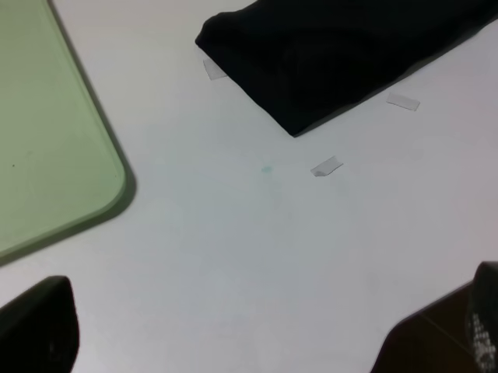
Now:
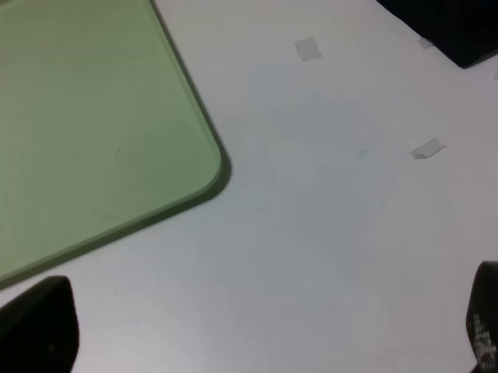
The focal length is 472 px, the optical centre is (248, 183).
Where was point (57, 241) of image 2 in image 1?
out of view
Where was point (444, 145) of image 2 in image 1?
[341, 163]
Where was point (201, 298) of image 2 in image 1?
[101, 322]
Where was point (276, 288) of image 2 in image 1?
[180, 307]
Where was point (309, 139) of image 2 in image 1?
[216, 156]
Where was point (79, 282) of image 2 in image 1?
out of view
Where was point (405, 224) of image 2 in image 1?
[305, 238]
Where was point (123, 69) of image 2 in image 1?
[21, 80]
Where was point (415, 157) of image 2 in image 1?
[315, 174]
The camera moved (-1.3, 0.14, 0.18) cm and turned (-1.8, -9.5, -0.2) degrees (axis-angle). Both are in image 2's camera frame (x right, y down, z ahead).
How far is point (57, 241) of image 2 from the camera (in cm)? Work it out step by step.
Match in image 1: out of view, so can't triangulate
Estimated depth ≈ 40.9 cm
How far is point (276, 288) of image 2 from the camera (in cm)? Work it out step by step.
Match in image 1: (180, 307)
Lens distortion: small
Corrected for the turn = (180, 307) rotated by (1.8, 9.5, 0.2) degrees = (259, 290)
Shift in x = 259 − 276 = -17 px
Pixels from centre = 259 − 248 = 11 px
Depth = (focal length × move right − pixels from centre × move ahead) ÷ shift = (472 × (-1.3) − 11 × 0.18) ÷ (-17) = (-613.6 − 1.98) ÷ (-17) = -615.58 ÷ (-17) = 36.2 cm
